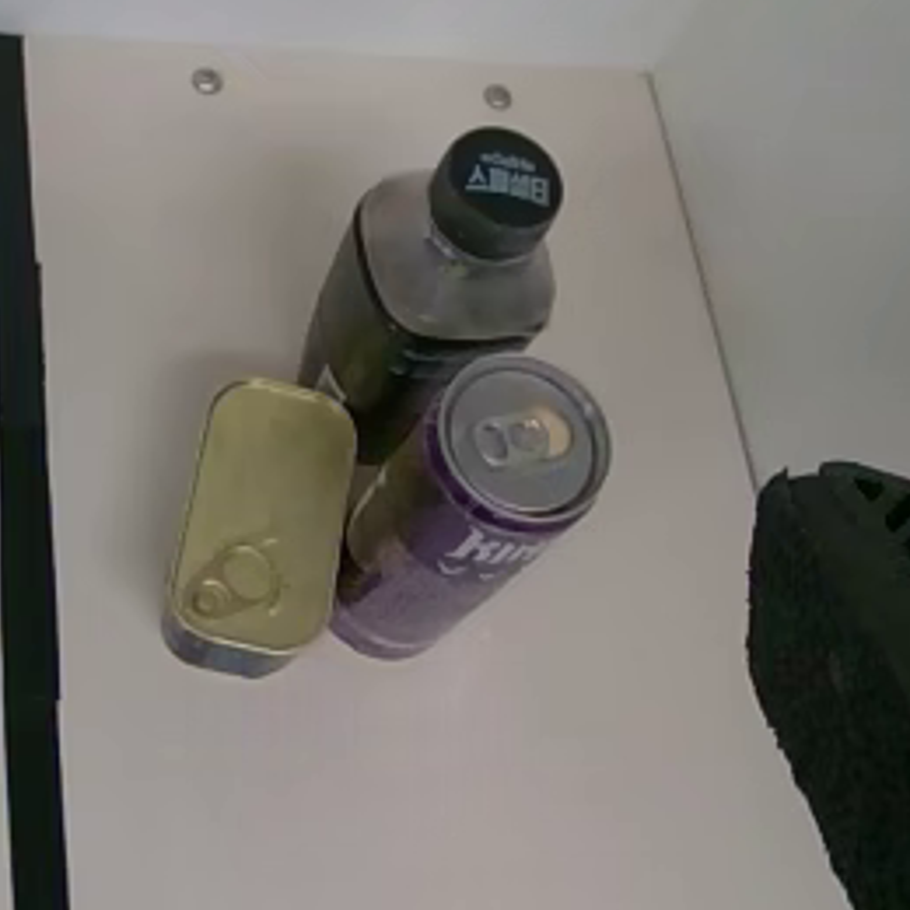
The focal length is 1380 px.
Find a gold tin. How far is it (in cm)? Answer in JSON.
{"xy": [260, 540], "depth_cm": 48.3}
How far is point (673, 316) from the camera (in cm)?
63.4
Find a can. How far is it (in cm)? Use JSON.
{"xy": [502, 463], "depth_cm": 40.1}
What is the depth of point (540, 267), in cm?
46.2
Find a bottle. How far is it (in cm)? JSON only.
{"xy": [439, 281], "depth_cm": 44.7}
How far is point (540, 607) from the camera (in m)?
0.554
